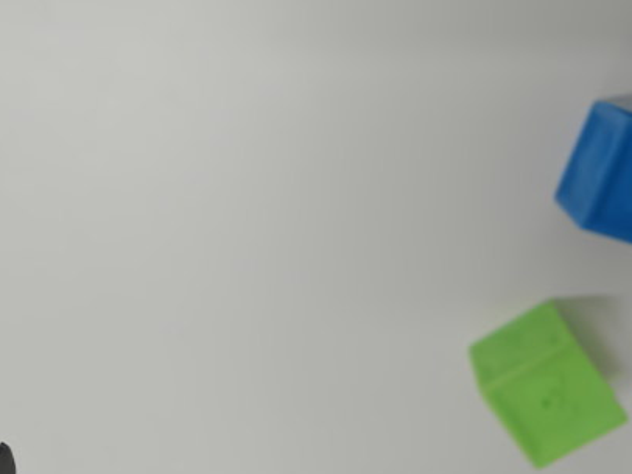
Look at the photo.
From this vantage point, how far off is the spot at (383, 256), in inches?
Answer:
I'd say 17.0 in.
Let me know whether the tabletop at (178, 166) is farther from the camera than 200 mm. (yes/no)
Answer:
yes
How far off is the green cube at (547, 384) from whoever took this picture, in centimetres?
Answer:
About 39.3 cm.
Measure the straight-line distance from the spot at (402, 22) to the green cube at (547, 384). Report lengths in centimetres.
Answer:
They're about 19.6 cm apart.
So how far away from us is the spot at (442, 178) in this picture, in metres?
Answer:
0.417 m, roughly.
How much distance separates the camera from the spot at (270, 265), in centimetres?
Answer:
43.7 cm or so.
